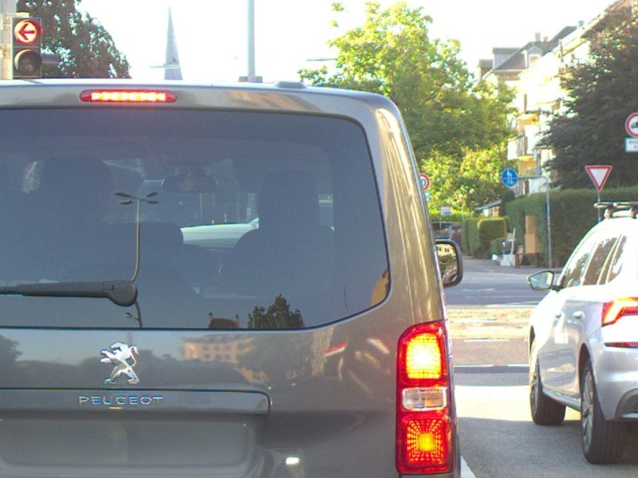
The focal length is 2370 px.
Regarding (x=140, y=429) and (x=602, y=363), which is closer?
(x=140, y=429)

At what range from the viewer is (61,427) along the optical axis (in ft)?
20.5

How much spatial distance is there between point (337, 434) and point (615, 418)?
8.12 m

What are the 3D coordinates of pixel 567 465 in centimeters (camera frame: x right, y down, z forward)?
(155, 140, 1478)

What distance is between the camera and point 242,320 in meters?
6.24

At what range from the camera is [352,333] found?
6.32m

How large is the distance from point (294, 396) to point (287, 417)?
0.07 m

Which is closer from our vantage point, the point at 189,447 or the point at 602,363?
the point at 189,447

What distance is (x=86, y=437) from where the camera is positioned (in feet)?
20.6

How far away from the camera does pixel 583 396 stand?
51.5 ft

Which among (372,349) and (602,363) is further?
(602,363)

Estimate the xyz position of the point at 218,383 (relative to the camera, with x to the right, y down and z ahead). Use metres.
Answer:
(-0.27, 0.38, 6.25)

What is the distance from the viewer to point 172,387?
6.24m

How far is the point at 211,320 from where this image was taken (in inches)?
250

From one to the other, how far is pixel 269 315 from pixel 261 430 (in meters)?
0.31

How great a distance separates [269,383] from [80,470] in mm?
548

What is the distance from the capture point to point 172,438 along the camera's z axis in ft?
20.7

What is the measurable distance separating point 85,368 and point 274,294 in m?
0.54

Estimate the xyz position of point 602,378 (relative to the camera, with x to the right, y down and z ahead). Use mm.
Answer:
(1780, 876, 14900)

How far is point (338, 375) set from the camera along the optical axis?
6.26m

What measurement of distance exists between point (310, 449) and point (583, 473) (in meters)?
8.19
